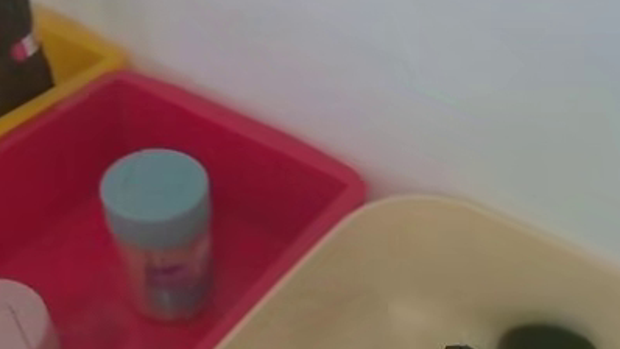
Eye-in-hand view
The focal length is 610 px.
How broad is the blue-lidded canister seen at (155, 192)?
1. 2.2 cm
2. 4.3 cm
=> 2
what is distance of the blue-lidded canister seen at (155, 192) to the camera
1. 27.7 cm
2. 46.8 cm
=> 1
